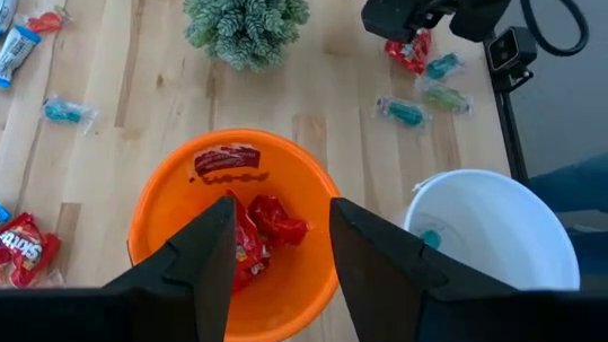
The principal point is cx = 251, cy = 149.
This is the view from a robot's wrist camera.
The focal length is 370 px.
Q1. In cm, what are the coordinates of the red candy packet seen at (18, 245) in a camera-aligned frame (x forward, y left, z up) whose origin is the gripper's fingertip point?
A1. [25.8, 24.6, -7.9]

